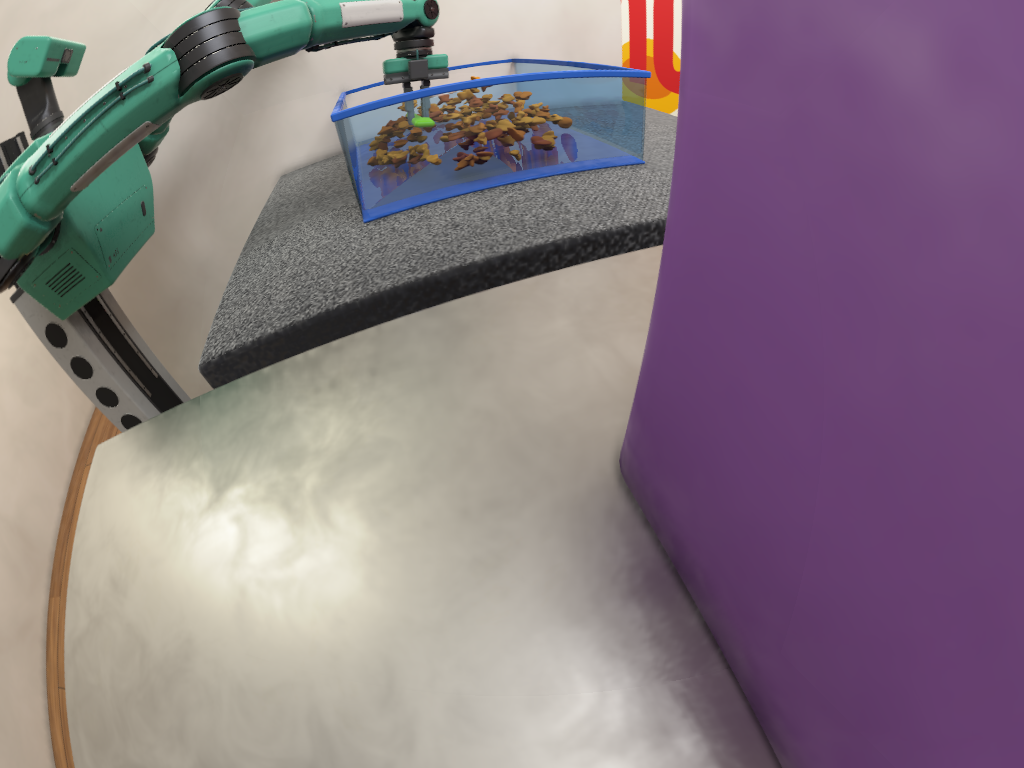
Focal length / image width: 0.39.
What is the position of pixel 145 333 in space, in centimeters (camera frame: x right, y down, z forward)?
(-135.8, -18.7, 102.1)

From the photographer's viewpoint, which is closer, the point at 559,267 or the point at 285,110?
the point at 559,267

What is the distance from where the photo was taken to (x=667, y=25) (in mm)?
1121

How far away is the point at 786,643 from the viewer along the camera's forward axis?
110mm

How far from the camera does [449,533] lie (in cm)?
23.7

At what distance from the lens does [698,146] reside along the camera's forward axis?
9.3 centimetres

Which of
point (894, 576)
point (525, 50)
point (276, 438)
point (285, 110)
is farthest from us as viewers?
point (525, 50)

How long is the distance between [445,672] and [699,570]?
14.9cm

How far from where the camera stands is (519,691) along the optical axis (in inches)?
6.69

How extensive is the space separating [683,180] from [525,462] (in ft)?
0.670

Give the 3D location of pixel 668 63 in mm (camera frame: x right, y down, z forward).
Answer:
(690, -1413, 1255)

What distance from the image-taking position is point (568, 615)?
7.76 inches

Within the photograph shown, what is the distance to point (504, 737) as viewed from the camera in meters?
0.152

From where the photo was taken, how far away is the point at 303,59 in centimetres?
71.5

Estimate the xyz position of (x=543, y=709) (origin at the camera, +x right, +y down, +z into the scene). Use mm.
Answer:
(17, 174, 162)

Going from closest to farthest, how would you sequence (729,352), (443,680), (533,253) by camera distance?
1. (729,352)
2. (443,680)
3. (533,253)

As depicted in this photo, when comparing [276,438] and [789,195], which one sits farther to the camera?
[276,438]

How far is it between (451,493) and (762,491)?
193 millimetres

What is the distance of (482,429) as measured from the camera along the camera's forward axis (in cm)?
28.8

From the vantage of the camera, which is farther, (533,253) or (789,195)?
(533,253)

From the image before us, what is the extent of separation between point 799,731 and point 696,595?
101 mm

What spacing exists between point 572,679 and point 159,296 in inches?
61.33

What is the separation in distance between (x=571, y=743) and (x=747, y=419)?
7.32 inches
